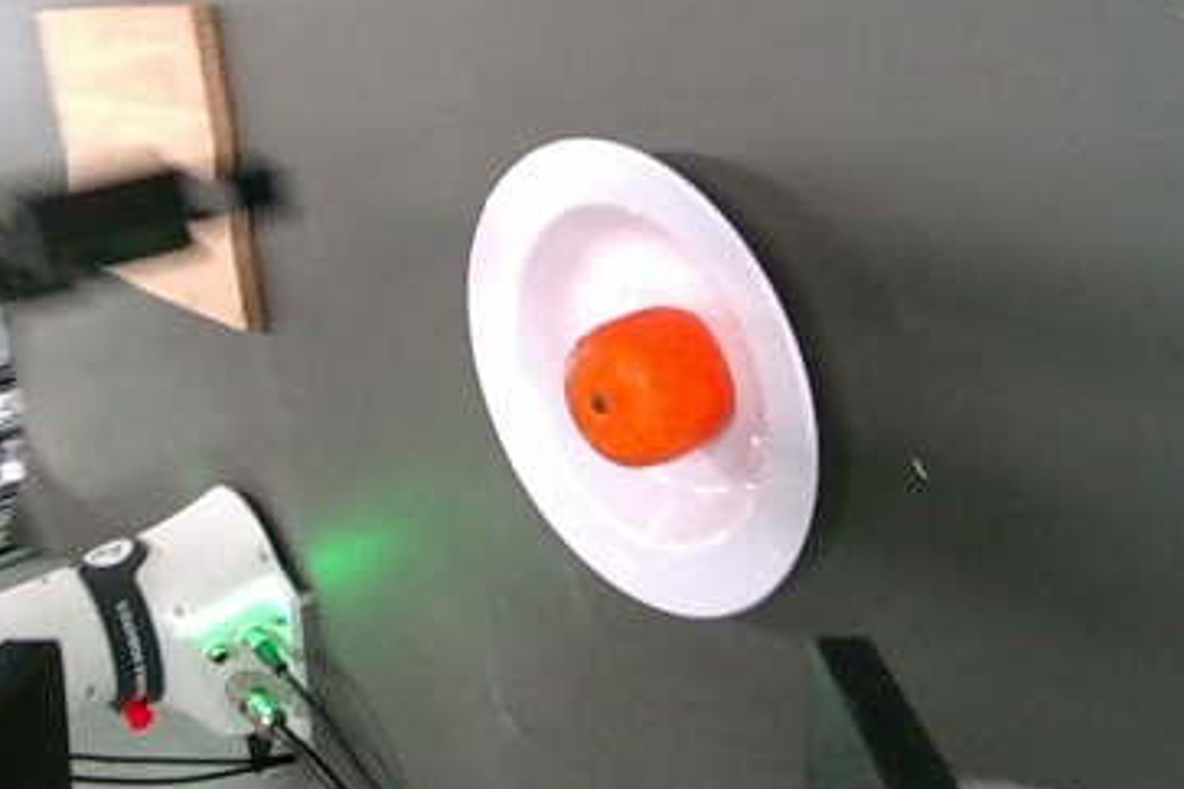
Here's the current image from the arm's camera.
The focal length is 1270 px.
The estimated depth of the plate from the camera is 0.612 m.
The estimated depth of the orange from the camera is 0.519 m.
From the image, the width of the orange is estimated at 0.069 m.
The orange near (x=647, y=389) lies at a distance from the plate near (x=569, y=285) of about 0.104 m.
